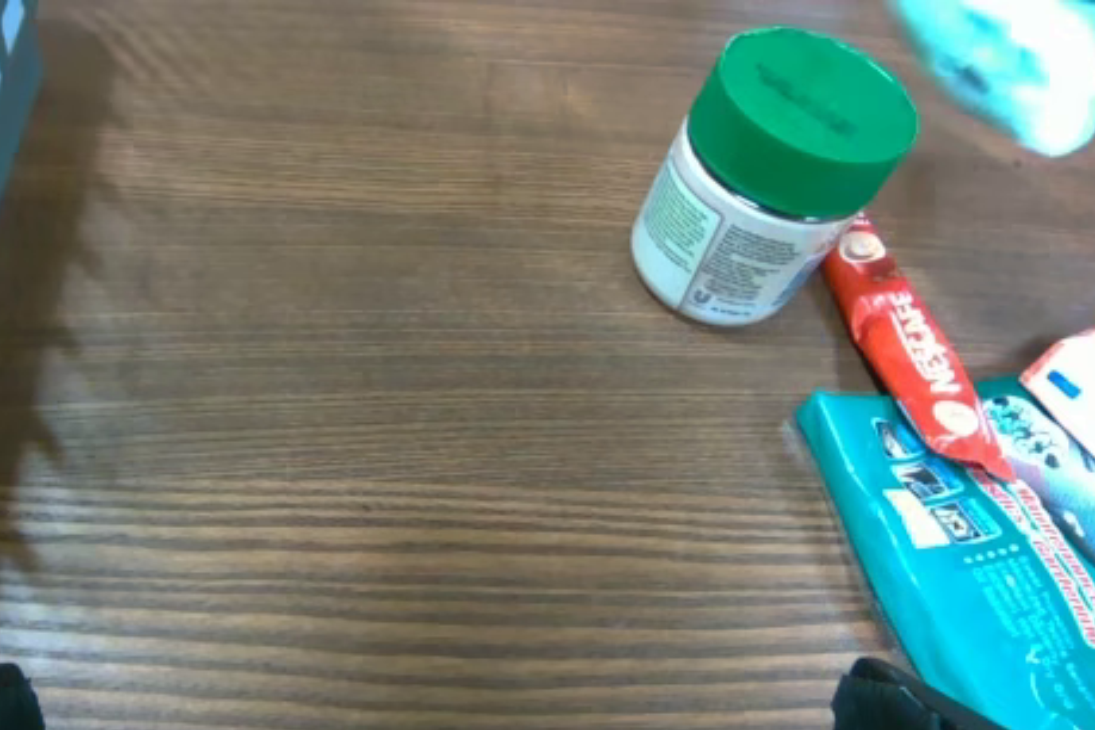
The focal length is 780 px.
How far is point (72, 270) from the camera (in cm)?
27.1
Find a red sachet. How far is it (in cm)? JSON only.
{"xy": [898, 335], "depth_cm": 28.7}
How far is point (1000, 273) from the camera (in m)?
0.336
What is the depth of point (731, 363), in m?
0.291
